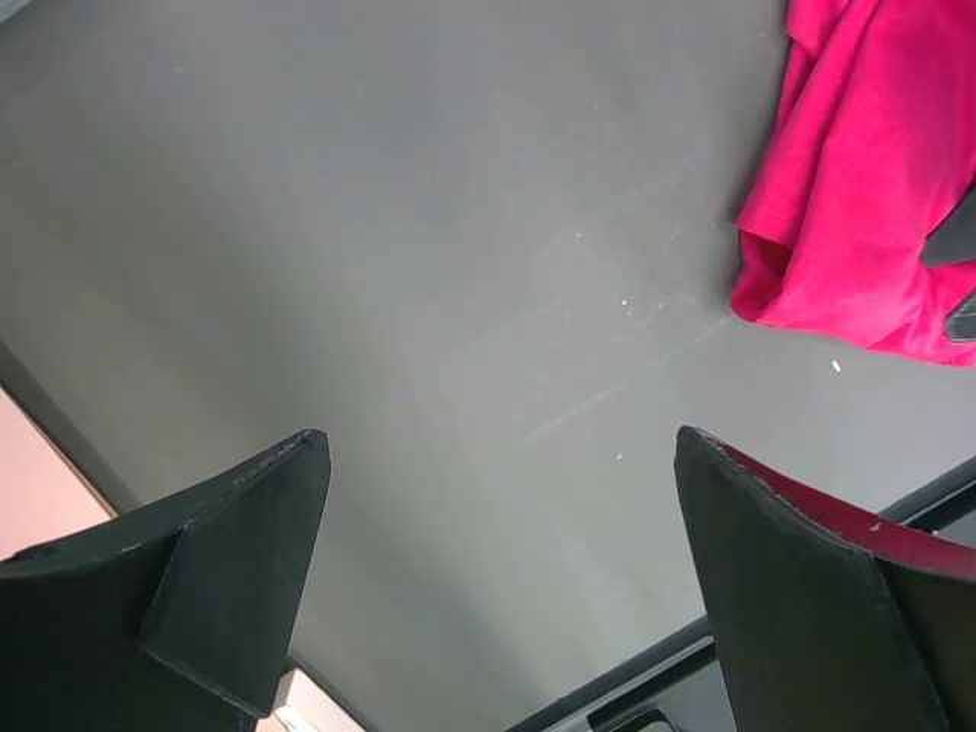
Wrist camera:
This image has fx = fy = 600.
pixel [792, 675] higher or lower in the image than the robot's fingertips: lower
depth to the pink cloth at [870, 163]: 11 inches
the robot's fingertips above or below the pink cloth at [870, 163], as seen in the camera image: below
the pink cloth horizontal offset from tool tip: 7 inches to the right
